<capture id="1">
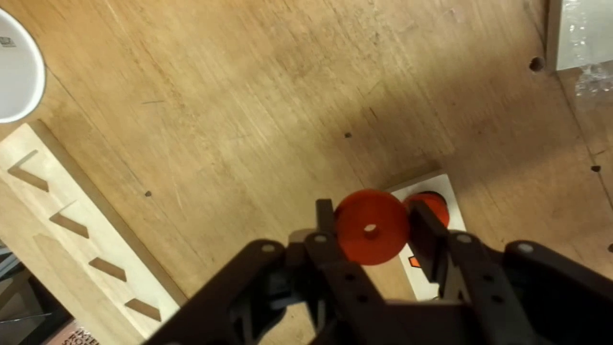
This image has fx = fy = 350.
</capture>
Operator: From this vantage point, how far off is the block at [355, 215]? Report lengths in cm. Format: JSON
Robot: {"value_cm": 16.3}
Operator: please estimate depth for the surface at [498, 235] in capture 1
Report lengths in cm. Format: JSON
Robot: {"value_cm": 27.6}
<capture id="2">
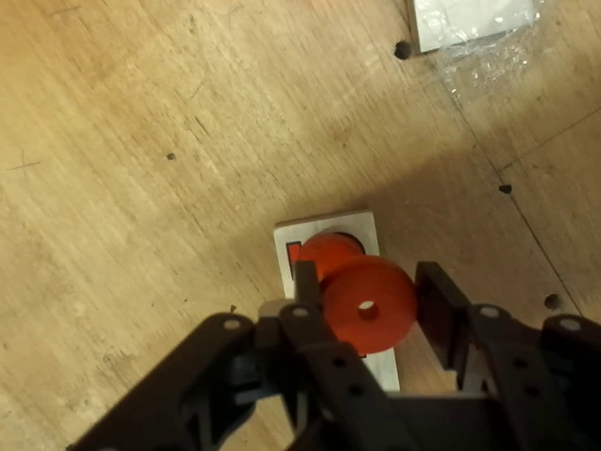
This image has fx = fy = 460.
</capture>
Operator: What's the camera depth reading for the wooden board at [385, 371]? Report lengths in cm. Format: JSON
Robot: {"value_cm": 26.0}
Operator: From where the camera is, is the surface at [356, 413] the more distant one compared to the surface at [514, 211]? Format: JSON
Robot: {"value": false}
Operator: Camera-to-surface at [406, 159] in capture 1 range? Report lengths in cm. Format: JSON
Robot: {"value_cm": 26.3}
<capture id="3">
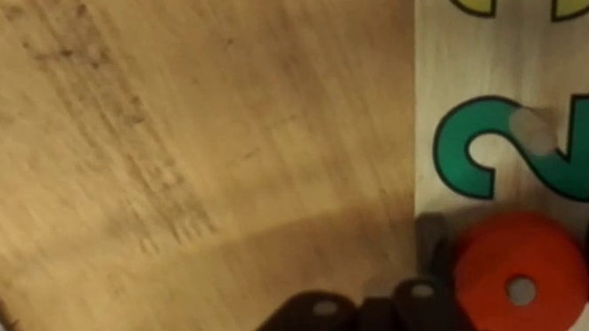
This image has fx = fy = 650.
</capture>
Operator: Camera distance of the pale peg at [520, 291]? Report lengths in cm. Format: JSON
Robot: {"value_cm": 15.2}
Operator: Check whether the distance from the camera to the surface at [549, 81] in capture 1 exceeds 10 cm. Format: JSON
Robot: {"value": true}
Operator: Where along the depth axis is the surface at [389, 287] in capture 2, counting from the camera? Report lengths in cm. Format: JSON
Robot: {"value_cm": 16.5}
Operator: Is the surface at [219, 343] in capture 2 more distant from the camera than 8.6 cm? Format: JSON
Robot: {"value": true}
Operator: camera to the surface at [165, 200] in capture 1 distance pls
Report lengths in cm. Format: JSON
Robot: {"value_cm": 29.1}
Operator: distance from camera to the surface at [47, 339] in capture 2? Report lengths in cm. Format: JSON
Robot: {"value_cm": 27.2}
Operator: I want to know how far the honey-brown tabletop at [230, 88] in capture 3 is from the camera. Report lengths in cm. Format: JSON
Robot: {"value_cm": 17.4}
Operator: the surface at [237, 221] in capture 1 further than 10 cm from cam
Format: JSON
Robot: {"value": true}
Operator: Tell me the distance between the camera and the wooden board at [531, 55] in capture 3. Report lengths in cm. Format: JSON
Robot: {"value_cm": 15.6}
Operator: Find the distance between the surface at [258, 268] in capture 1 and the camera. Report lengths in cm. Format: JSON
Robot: {"value_cm": 10.7}
